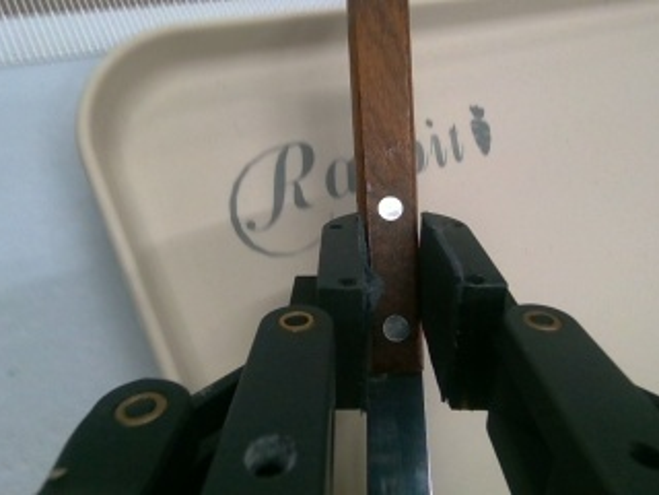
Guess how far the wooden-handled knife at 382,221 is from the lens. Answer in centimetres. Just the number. 9.4
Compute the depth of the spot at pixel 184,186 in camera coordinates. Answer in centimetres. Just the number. 12.1
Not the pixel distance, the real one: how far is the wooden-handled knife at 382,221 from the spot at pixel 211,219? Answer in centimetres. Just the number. 5.0
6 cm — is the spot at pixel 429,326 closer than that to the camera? no
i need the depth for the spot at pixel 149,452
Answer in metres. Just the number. 0.052
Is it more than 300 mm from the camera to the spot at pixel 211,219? no
